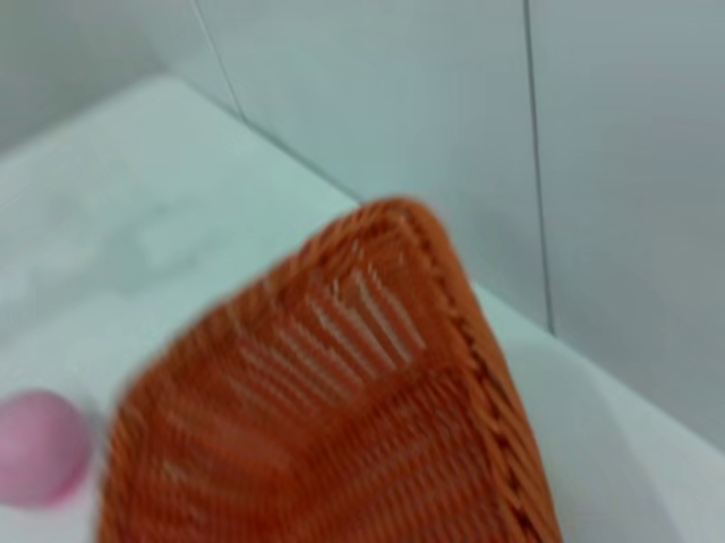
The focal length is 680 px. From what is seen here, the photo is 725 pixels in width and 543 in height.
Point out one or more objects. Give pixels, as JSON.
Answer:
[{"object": "peach", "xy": [40, 447]}]

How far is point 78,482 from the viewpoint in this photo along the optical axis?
0.465 meters

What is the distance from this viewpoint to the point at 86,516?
0.450 m

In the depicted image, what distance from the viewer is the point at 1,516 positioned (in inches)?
17.94
